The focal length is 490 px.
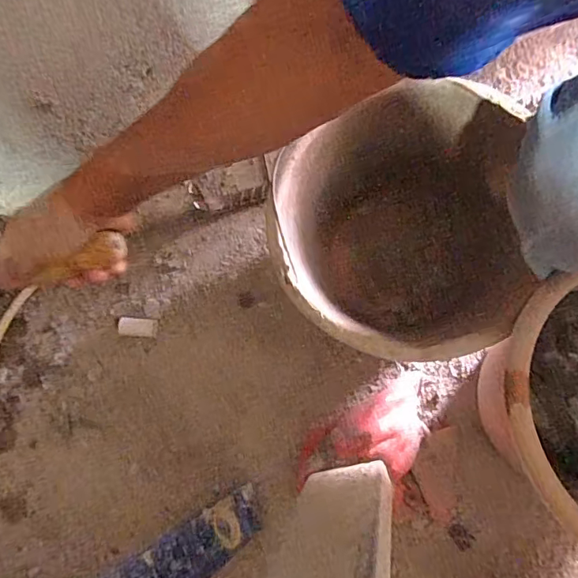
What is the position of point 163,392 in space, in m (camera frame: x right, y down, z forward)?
(-0.145, 0.120, 0.567)

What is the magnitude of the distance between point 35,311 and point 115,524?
0.257 m

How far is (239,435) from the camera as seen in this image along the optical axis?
55.8cm

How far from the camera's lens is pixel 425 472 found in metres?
0.520

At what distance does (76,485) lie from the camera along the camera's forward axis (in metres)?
0.544

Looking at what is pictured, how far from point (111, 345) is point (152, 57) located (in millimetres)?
316

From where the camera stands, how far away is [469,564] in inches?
20.91

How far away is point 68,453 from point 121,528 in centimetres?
10.2

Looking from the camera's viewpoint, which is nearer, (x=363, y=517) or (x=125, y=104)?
(x=363, y=517)

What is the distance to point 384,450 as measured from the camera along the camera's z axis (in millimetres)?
497

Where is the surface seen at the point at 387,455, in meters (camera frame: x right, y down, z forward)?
(0.100, 0.169, 0.497)

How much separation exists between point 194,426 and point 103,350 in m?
0.138

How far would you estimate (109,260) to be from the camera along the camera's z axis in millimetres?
437

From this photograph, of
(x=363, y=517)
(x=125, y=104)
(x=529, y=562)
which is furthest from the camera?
(x=529, y=562)

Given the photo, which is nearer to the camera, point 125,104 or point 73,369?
point 125,104

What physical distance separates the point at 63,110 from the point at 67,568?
467 mm

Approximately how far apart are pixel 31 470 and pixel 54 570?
0.352 ft

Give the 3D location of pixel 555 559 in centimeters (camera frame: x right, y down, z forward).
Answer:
(28.5, 28.9, 52.4)

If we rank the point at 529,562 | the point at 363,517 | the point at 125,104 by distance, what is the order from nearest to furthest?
the point at 363,517
the point at 125,104
the point at 529,562

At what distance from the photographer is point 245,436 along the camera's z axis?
558mm

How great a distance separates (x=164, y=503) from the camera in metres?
0.535

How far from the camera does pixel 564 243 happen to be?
29.6 cm

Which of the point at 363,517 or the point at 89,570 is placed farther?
the point at 89,570
